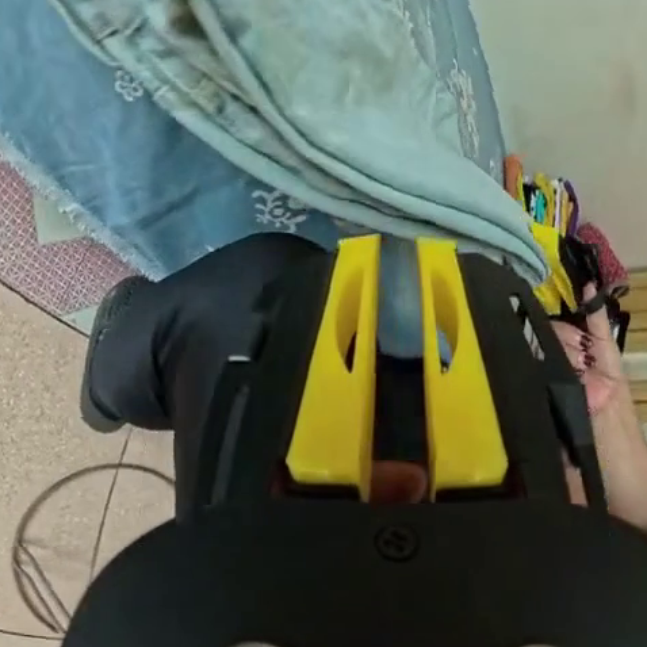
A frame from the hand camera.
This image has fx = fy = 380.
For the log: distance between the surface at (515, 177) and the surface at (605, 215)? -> roughly 66.0 cm
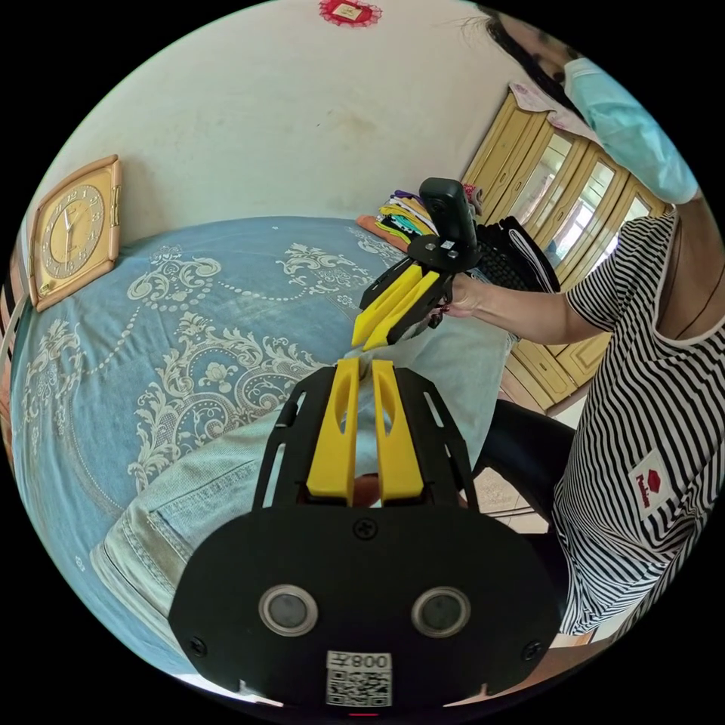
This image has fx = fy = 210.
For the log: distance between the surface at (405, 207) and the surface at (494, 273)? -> roughly 46.1 cm
